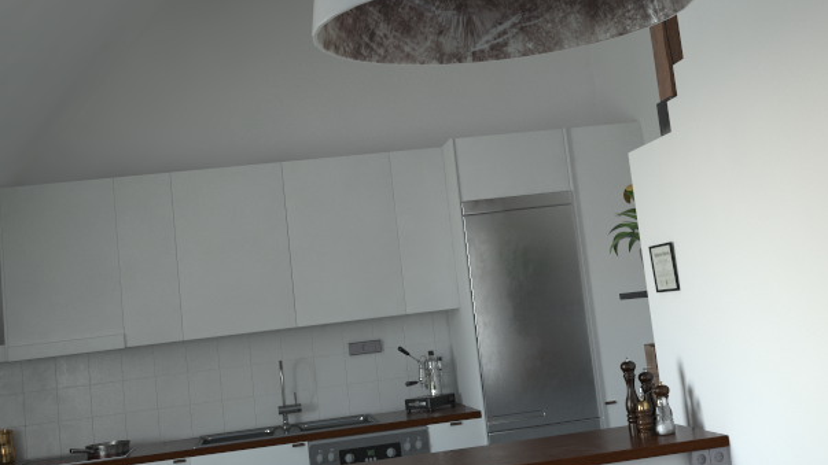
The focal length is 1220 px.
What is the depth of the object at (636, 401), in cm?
454.1
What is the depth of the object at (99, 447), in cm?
640.6
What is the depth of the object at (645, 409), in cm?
445.1
